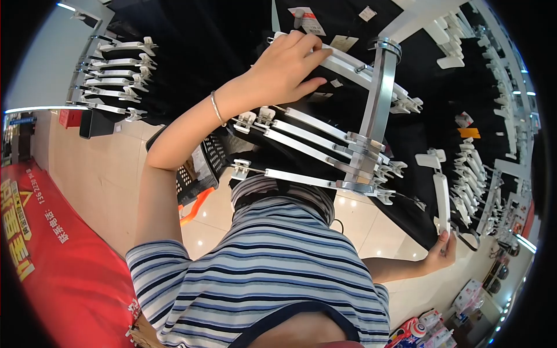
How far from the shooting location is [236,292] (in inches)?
6.18

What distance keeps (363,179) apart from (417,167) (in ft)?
0.63

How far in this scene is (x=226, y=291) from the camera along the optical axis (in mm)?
155

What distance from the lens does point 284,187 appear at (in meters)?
0.42

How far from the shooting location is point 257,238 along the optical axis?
222mm

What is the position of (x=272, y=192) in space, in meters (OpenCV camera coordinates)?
(-0.005, 0.045, 0.431)

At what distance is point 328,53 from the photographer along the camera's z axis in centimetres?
20.2

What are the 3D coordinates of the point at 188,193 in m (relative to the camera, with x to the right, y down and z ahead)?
(-0.577, 0.127, 1.106)

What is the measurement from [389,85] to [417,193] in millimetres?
264

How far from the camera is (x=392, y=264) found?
322mm

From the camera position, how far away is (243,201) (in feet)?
1.46

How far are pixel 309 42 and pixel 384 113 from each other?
0.12 metres

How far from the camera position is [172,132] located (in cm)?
22.9

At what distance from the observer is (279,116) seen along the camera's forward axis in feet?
0.84

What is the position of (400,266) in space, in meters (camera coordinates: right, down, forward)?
(0.303, 0.221, 0.307)
